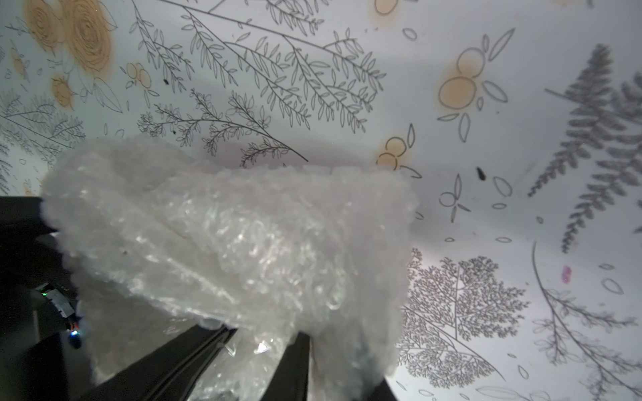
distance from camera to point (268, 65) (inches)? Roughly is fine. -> 4 inches or so.
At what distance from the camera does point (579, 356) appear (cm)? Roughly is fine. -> 11 centimetres from the camera.
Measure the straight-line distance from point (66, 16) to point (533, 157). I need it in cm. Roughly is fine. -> That's roughly 27 centimetres.
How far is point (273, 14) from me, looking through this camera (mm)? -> About 102 millimetres from the camera.
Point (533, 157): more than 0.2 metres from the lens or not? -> no
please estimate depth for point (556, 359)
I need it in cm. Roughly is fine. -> 11 centimetres, roughly.
